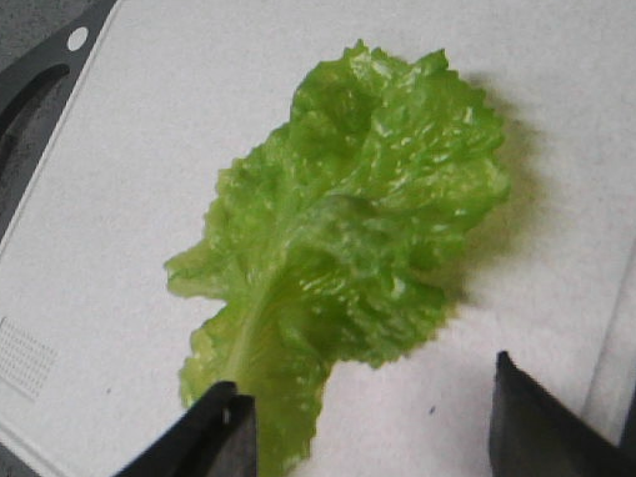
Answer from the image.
Compute the lateral displacement of the lettuce near x=362, y=194 from the center of the fingertips. In centimeters, please. Return JSON. Use signs: + is right.
Answer: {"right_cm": -0.2}
My camera shows the lettuce near x=362, y=194; should I move up or down in this frame to point straight at it? Return JSON.
Answer: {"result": "up"}
What depth does the camera see the lettuce near x=362, y=194 at, in centimeters? Return JSON.
Answer: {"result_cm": 19.3}
